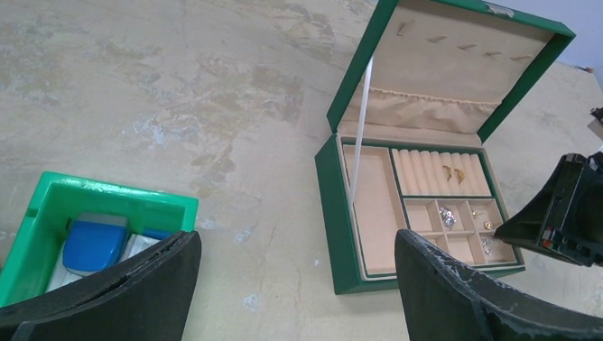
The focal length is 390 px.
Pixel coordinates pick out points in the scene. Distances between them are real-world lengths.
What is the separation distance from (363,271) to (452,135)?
9.49 inches

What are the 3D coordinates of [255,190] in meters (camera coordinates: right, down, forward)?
(-0.052, 0.023, 0.444)

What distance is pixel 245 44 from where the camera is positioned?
21.11 inches

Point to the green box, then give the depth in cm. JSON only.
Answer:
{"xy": [329, 224], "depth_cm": 44.1}

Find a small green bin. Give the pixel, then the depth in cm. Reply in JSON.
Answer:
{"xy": [122, 192], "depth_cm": 31.7}

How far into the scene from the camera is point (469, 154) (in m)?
0.507

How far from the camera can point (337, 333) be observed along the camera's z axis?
402mm

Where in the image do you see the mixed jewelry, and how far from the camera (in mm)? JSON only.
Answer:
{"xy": [447, 216], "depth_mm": 459}

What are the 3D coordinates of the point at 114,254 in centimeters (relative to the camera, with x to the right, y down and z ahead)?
(-16.0, 7.2, 33.5)

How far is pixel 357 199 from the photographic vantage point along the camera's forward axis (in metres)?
0.435

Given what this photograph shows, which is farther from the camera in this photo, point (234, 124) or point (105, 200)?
point (234, 124)

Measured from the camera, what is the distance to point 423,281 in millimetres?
108

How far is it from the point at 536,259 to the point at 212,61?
528mm

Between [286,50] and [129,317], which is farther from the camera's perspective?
[286,50]

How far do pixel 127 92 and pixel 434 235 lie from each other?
385 mm

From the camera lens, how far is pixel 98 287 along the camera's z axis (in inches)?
3.46

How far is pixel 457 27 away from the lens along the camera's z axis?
38.3 cm

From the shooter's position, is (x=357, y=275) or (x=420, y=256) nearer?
(x=420, y=256)

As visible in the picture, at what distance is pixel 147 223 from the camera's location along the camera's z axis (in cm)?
35.5

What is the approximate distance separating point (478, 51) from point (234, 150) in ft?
0.967
